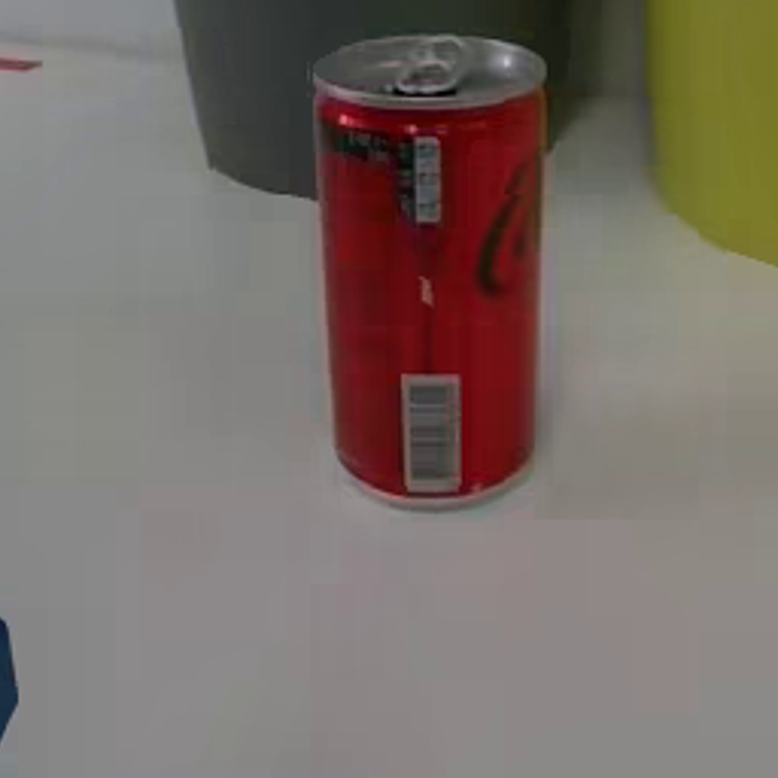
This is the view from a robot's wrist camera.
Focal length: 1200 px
Tell me if the small red can would slide into a 1 inch opening without touching the sides.
a. No
b. Yes
=> a
From the image, estimate how long the small red can really is.
a. 7.4 inches
b. 4.3 inches
c. 12.5 inches
=> b
